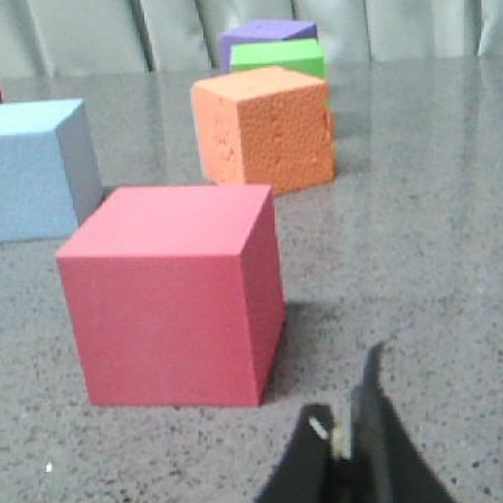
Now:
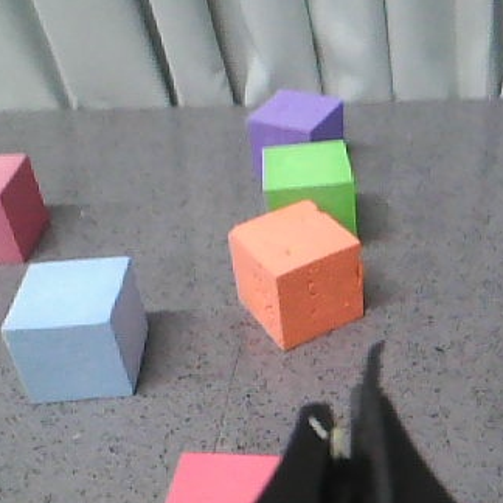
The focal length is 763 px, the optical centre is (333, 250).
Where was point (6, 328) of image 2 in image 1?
out of view
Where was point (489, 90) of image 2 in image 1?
[466, 49]
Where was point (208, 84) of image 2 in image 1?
[185, 47]
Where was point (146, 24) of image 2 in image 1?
out of view
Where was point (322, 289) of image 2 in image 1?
[287, 132]
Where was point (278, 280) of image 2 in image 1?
[239, 107]
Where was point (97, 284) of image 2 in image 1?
[45, 113]
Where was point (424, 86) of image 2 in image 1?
[401, 44]
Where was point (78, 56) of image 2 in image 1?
[56, 17]
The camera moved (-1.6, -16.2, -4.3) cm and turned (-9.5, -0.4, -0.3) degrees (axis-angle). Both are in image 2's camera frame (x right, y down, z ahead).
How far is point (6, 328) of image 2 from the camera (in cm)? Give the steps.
Match in image 1: out of view, so can't triangulate
Depth by eye ~ 41.7 cm
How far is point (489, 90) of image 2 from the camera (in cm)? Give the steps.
Match in image 1: (466, 49)
Lens distortion: small
With the camera's turn undone = (466, 49) rotated by (9.5, 0.4, 0.3) degrees = (481, -93)
Shift in y = -93 - 90 = -183 px
Pixels from centre = -93 - 250 = -343 px
Depth = (focal length * move down - pixels from centre * move ahead) / shift = (763 * (-16.2) - (-343) * (-4.3)) / (-183) = (-12360.6 - 1474.9) / (-183) = -13835.5 / (-183) = 75.6 cm
